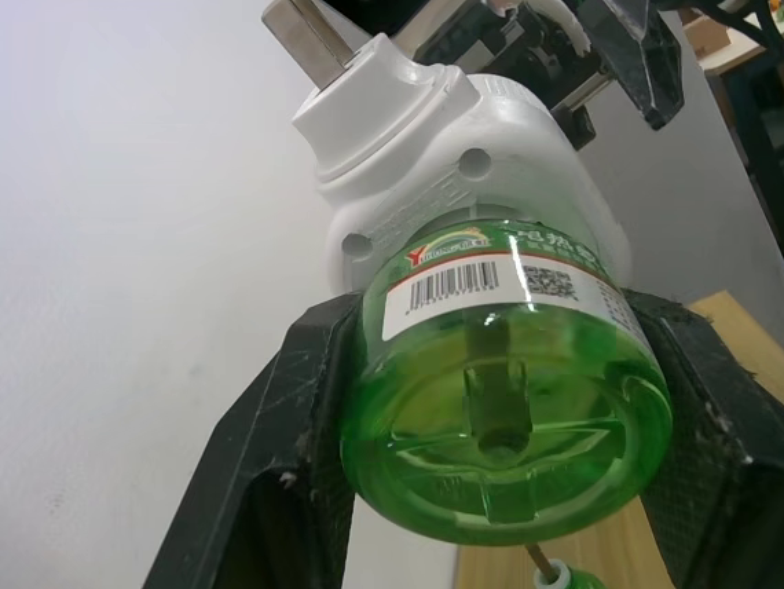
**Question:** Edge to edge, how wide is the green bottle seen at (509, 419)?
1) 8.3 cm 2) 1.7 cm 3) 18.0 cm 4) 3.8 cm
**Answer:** 4

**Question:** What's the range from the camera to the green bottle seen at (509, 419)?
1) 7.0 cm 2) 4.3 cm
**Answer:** 1

